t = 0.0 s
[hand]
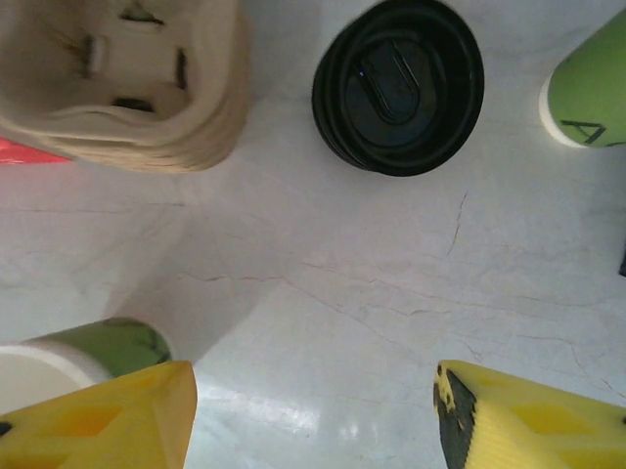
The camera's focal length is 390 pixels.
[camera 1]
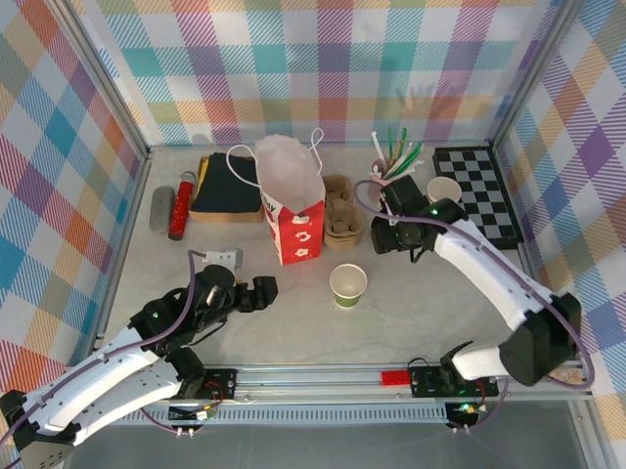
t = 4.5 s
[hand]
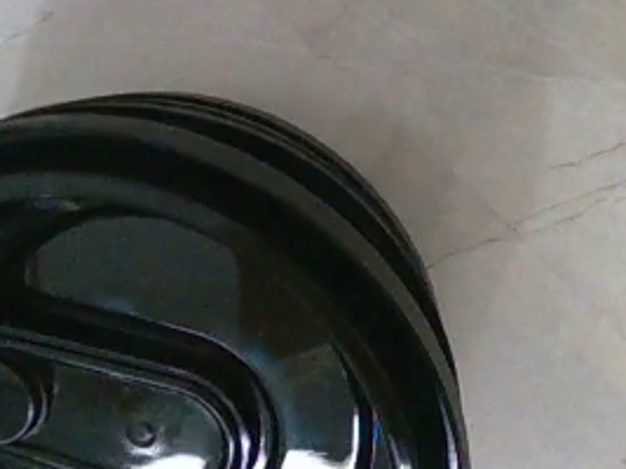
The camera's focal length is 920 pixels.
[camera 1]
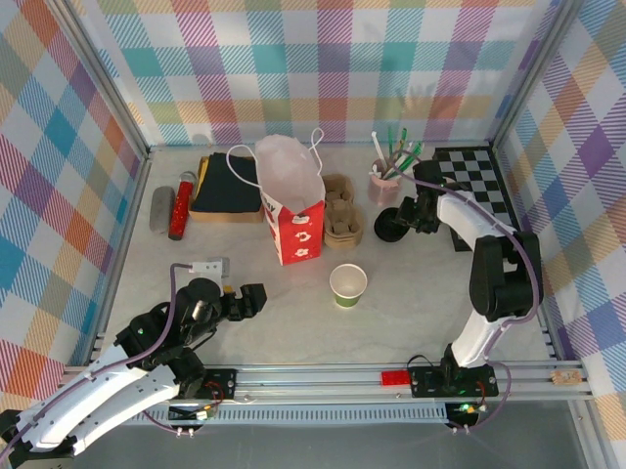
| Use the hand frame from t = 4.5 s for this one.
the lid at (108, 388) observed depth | 128 mm. |
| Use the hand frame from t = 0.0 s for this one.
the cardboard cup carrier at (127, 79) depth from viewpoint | 202 mm. |
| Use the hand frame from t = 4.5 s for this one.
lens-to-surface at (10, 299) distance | 131 mm. |
